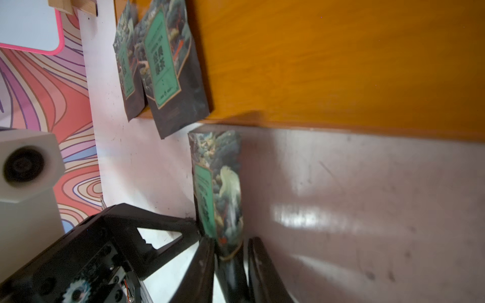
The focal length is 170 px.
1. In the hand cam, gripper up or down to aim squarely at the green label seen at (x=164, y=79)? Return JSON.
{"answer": "up"}
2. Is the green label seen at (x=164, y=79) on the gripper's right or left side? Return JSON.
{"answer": "left"}
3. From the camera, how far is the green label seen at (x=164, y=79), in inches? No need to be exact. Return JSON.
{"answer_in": 5}
